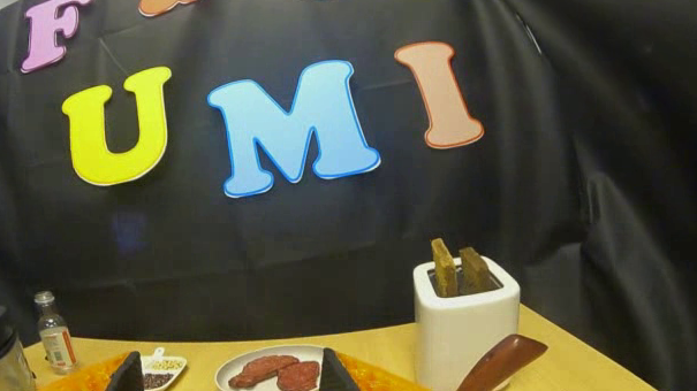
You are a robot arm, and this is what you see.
How far away does the spot at pixel (x=163, y=133) sit from the point where this was shot? Tell me briefly.
Depth: 749 millimetres.
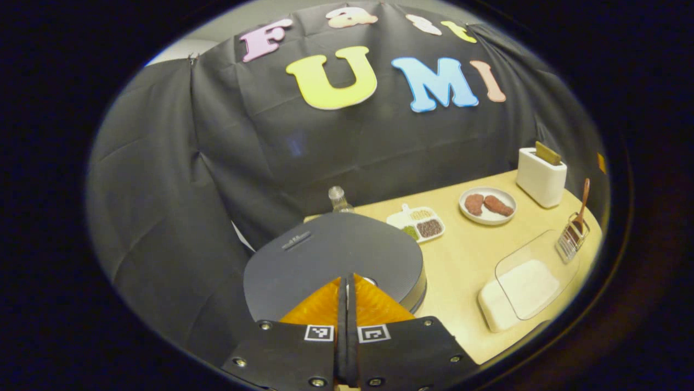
How far away does the spot at pixel (x=282, y=166) sit from the point where this was shot? Tell me briefly.
Depth: 685 millimetres.
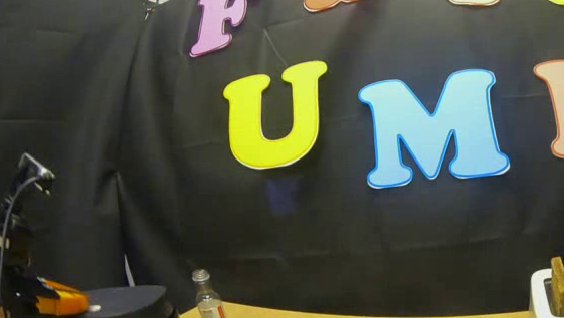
How far away does the spot at pixel (x=187, y=239) sit from the point where this was shot? Tell me briefly.
Depth: 975 millimetres.
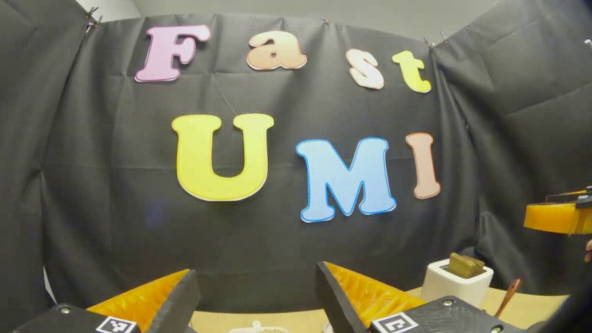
How far away does the spot at pixel (x=203, y=32) sit from the point where this was shot? Tell me briefly.
Depth: 898 millimetres.
